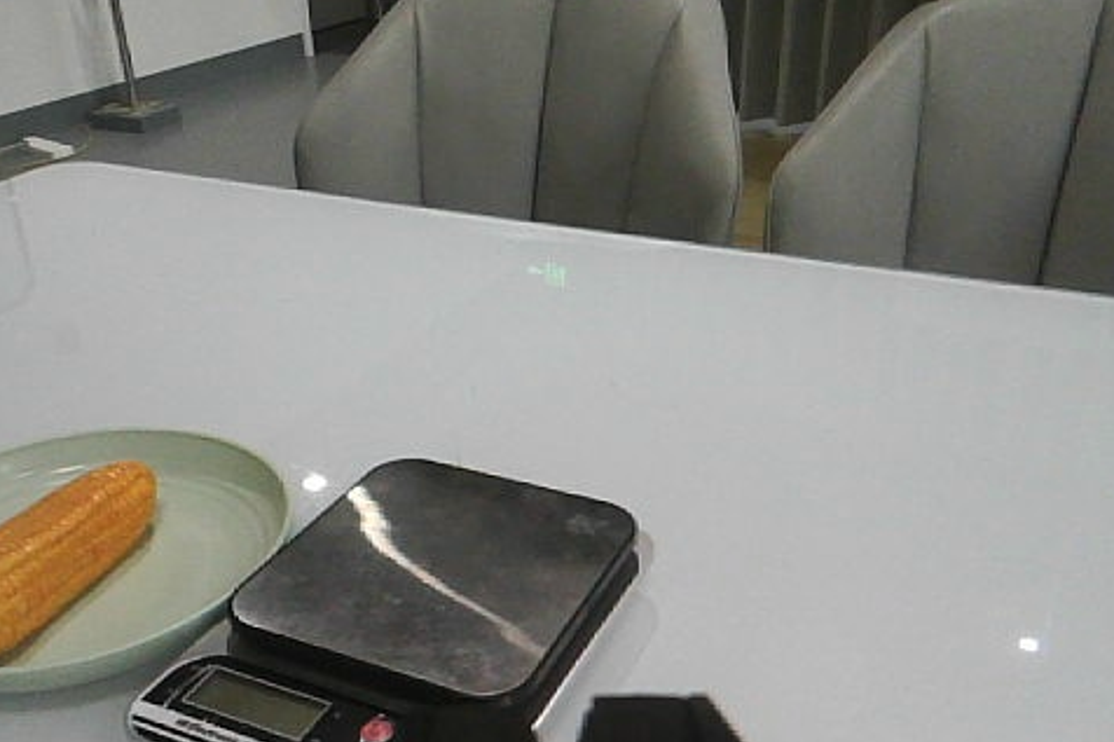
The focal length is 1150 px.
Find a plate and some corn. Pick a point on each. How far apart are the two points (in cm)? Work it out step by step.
Plate: at (223, 504), depth ≈ 58.6 cm
Corn: at (1, 591), depth ≈ 47.8 cm
Offset in the image plane ≈ 7.0 cm
Depth offset = 58.6 - 47.8 = 10.8 cm
Straight-line distance = sqrt(offset in the image plane^2 + depth offset^2) = sqrt(7.0^2 + 10.8^2) = 12.9 cm
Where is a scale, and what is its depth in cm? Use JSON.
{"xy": [441, 586], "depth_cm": 47.5}
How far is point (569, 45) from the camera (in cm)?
123.3
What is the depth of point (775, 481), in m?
0.620
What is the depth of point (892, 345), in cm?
76.4
